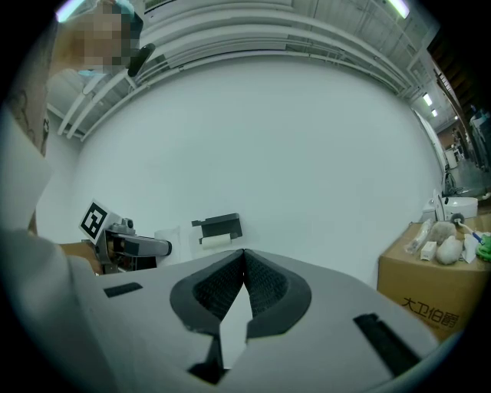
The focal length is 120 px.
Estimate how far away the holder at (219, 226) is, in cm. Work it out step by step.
Actual size ~ 17.2 cm
Edges: (201, 232), (240, 224)
Size in the image = sqrt((240 - 201)**2 + (232 - 224)**2) = 40 px
Distance = focal length * actual size / size in the image = 120 * 17.2 / 40 = 51.6 cm
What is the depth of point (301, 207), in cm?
47.8
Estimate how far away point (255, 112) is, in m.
0.59
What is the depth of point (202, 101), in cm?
62.9
